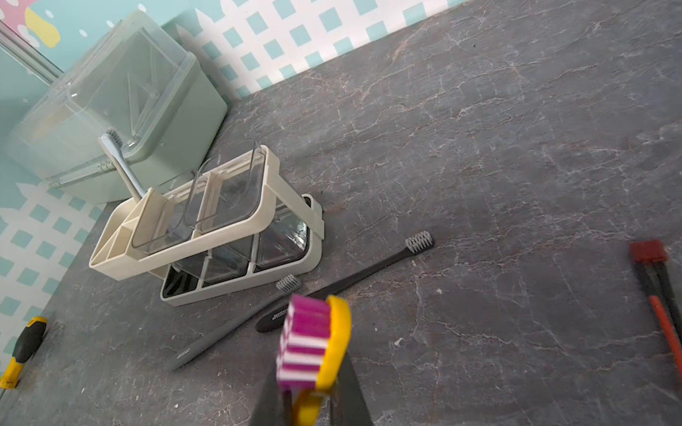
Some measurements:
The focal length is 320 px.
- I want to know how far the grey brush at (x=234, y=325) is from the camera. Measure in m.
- 0.334 m.
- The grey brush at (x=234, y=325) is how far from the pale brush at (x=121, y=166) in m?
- 0.198 m.
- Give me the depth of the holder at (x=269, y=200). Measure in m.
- 0.271 m.
